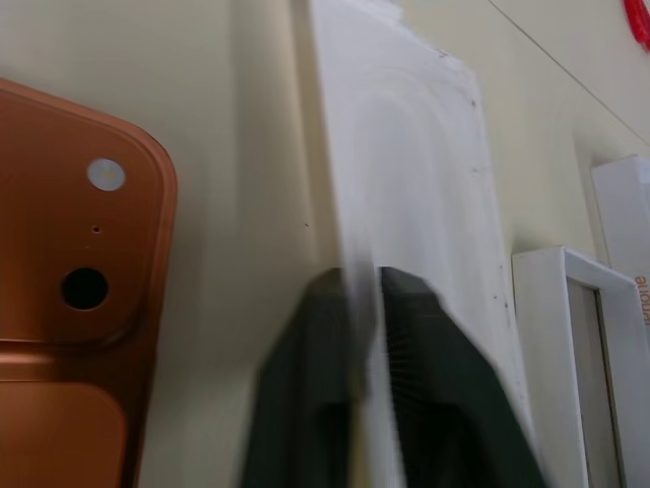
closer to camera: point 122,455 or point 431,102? Point 122,455.
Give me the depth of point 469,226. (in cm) 15.5 centimetres.
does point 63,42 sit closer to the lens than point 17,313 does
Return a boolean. False
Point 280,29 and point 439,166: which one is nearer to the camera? Point 280,29.
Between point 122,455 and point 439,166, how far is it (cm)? 13.0 centimetres.
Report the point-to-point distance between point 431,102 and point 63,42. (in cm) 11.9 centimetres.
